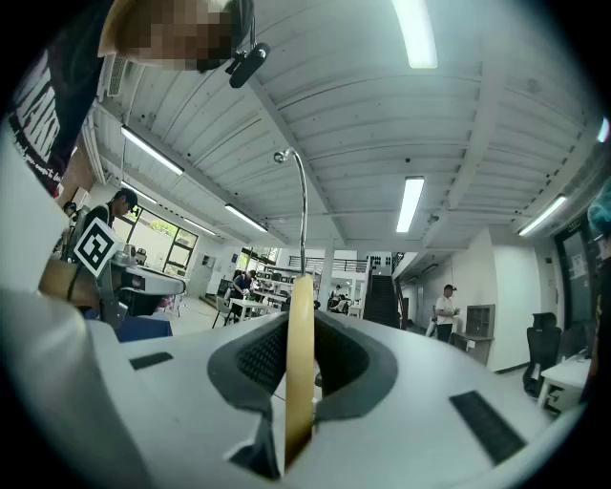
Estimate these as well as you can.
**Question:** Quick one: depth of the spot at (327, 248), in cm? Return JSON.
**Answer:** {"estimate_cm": 394.7}

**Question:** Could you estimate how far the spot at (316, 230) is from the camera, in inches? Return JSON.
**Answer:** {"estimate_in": 143.9}

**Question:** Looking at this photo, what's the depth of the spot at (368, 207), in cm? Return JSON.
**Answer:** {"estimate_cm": 236.0}

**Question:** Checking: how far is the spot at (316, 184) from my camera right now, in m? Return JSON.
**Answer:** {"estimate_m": 1.954}

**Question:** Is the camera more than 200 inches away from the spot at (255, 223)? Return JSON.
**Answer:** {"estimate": false}

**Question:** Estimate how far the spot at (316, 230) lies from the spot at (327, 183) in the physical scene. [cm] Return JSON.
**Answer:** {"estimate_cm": 172.4}

